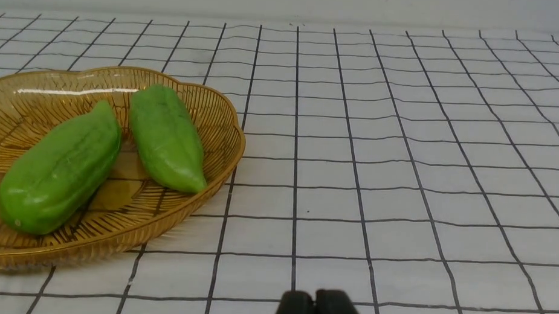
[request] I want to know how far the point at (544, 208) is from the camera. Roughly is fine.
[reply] 40 cm
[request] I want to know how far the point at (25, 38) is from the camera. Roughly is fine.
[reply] 67 cm
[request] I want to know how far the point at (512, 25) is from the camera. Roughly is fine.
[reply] 74 cm
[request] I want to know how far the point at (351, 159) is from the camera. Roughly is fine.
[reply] 45 cm
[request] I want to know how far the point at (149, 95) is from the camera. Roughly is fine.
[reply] 43 cm
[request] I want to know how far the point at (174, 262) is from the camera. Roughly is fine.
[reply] 34 cm
